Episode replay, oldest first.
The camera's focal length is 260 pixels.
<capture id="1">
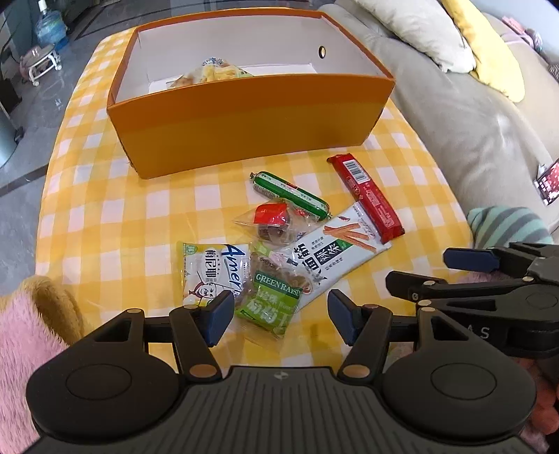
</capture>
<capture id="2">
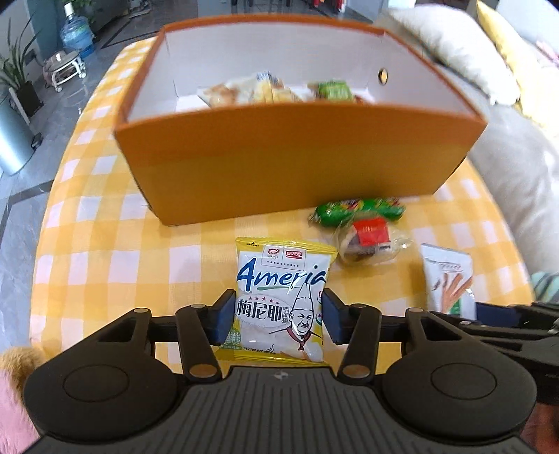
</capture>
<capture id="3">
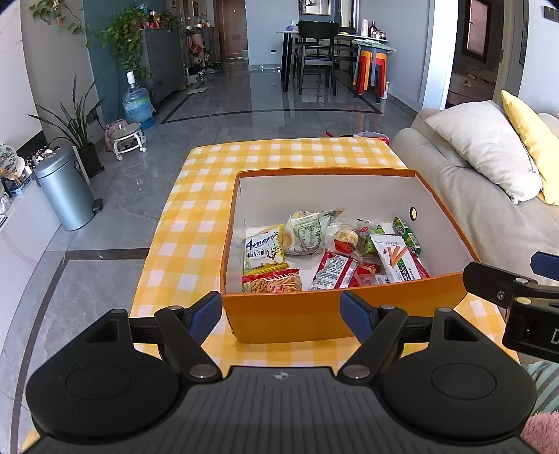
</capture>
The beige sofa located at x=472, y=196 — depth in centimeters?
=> 56
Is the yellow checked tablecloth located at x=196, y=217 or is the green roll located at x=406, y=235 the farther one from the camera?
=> yellow checked tablecloth
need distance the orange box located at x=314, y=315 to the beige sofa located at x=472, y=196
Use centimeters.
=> 60
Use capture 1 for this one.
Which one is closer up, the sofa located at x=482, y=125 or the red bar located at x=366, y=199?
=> red bar
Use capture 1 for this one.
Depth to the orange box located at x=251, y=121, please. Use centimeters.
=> 24
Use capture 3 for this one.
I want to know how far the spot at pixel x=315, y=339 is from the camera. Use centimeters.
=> 30
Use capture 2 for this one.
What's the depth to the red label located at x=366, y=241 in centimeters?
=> 17
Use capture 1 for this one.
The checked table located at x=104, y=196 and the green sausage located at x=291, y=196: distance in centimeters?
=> 22
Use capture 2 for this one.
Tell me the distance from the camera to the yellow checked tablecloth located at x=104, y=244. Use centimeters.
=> 20
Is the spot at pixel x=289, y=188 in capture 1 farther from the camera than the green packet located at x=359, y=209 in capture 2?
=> yes
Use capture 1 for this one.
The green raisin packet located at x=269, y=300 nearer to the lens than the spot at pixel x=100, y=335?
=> no
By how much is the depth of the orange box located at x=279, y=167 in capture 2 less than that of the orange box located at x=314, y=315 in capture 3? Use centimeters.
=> 7
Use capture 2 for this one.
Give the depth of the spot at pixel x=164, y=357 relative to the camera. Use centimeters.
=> 16
